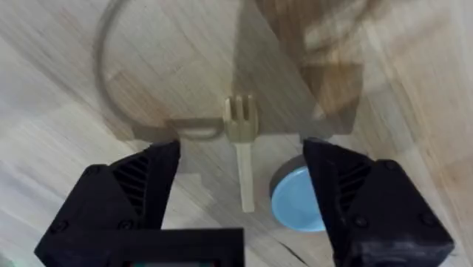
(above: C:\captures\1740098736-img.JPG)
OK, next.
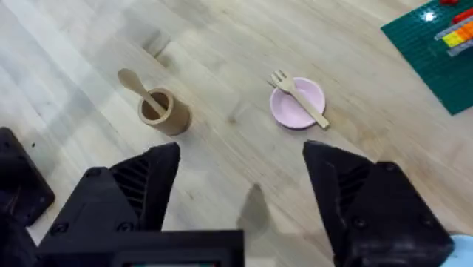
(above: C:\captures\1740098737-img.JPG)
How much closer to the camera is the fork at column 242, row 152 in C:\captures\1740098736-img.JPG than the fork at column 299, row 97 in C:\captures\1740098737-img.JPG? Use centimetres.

18.4 cm

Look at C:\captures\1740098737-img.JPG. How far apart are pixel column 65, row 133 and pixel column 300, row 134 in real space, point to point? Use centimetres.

42.0 cm

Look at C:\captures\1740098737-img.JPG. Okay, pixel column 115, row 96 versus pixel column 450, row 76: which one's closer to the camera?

pixel column 450, row 76

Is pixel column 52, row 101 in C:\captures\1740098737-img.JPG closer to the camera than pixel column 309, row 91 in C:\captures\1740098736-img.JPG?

nope

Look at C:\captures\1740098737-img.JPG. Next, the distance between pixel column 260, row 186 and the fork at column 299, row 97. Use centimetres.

14.1 cm

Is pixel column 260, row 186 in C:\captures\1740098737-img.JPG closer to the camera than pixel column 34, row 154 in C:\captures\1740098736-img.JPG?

nope

